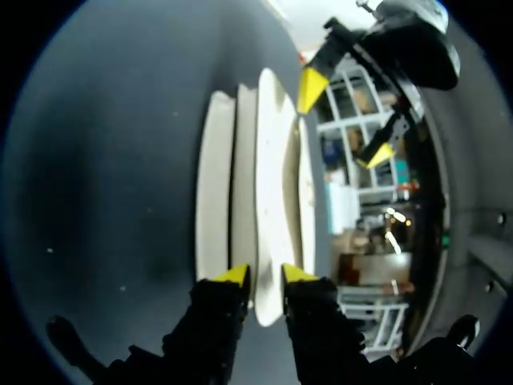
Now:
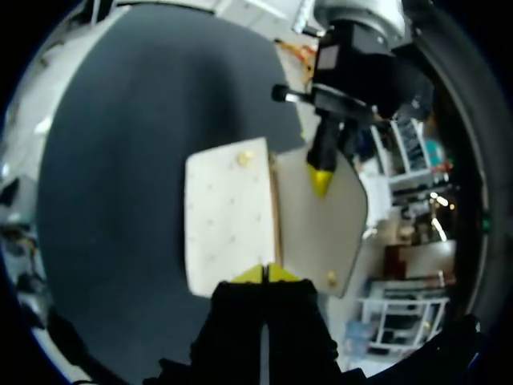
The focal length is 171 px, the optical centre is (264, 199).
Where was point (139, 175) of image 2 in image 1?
[173, 116]
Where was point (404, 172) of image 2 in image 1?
[370, 186]
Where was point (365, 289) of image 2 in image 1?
hidden
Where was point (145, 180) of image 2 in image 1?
[183, 128]
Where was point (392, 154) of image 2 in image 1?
[359, 168]
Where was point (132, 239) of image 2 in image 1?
[147, 248]
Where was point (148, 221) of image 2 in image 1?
[182, 210]
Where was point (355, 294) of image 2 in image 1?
hidden
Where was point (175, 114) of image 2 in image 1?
[230, 59]
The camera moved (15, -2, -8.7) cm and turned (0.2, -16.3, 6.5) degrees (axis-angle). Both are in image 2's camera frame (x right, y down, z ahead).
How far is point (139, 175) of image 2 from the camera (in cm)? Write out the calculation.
Same point in image 1: (173, 116)
Lens distortion: too large to triangulate
Depth by eye ~ 21.0 cm
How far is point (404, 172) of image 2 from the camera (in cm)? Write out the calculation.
Same point in image 1: (370, 186)
Lens distortion: too large to triangulate
Depth by eye ~ 183.7 cm
